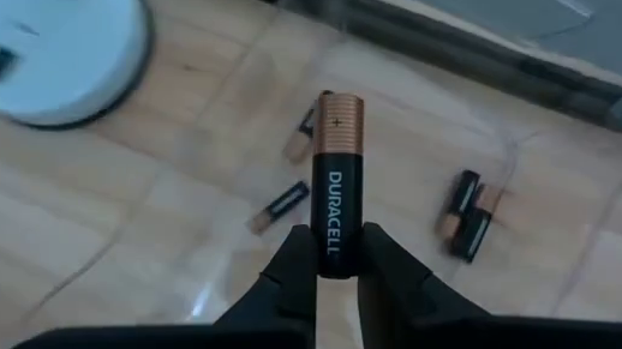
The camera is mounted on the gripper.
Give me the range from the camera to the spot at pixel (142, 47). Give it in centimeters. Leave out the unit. 24.1
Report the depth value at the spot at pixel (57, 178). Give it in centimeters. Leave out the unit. 24.3
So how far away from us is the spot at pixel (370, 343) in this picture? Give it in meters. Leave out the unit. 0.083
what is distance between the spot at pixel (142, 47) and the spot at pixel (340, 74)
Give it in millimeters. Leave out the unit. 128
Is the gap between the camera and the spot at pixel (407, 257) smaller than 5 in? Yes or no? Yes.
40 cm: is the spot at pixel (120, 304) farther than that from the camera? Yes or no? No.
